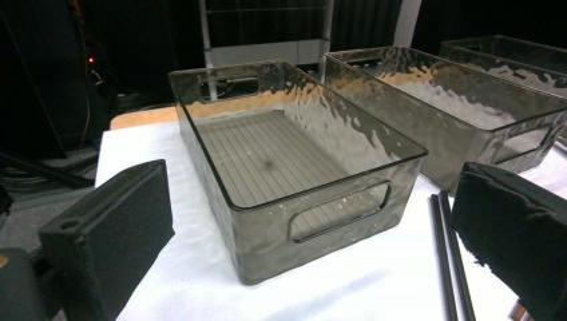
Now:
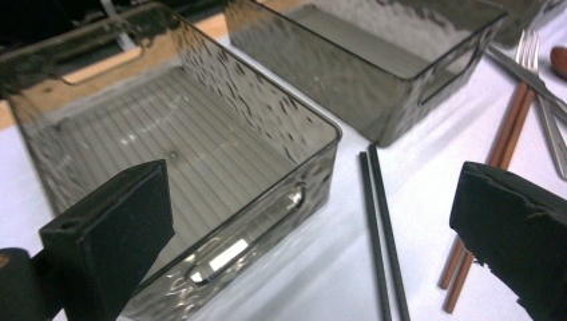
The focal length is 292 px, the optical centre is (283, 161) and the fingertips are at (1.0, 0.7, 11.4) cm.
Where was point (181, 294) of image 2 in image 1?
[275, 241]
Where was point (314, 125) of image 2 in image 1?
[402, 148]
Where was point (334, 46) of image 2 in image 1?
[421, 102]
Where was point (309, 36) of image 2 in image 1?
[398, 96]
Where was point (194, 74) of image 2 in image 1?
[293, 115]
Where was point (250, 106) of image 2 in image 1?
[340, 139]
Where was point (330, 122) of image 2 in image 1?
[418, 143]
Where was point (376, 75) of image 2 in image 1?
[456, 128]
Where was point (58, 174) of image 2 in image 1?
[201, 156]
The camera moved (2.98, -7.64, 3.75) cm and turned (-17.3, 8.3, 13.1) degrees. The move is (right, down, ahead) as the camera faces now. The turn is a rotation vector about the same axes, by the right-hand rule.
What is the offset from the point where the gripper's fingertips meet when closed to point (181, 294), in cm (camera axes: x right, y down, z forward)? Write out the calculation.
Match in image 1: (275, 241)
Lens distortion: small
Without the rotation = (275, 241) rotated by (17.3, -8.3, -13.1) degrees = (241, 156)
Disparity in y = 156 − 294 = -138 px
Pixels from centre = 156 − 161 = -5 px
Depth = (focal length × move down − pixels from centre × move ahead) / disparity = (292 × (-7.64) − (-5) × 3.75) / (-138) = (-2230.88 − (-18.75)) / (-138) = -2212.13 / (-138) = 16.0 cm
Right of the camera ≈ -5.7 cm
Down from the camera ≈ 7.4 cm
Offset = (right, down, depth) − fingertips = (-5.7, 7.4, 16.0) − (1.0, 0.7, 11.4) = (-6.7, 6.7, 4.6) cm
Between the fingers? no
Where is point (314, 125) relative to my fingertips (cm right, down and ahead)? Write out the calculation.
Match in image 1: (402, 148)
Lens distortion: small
Without the rotation = (402, 148) rotated by (17.3, -8.3, -13.1) degrees = (346, 36)
Disparity in y = 36 − 125 = -89 px
Pixels from centre = 36 − 161 = -125 px
Depth = (focal length × move down − pixels from centre × move ahead) / disparity = (292 × (-7.64) − (-125) × 3.75) / (-89) = (-2230.88 − (-468.75)) / (-89) = -1762.13 / (-89) = 19.8 cm
Right of the camera = (x − centre x) × depth / focal length = (314 − 283) × 19.8 / 292 = 2.1 cm
Down from the camera = (y − centre y) × depth / focal length = (125 − 161) × 19.8 / 292 = -2.4 cm
Offset = (right, down, depth) − fingertips = (2.1, -2.4, 19.8) − (1.0, 0.7, 11.4) = (1.1, -3.1, 8.4) cm
Between the fingers? no
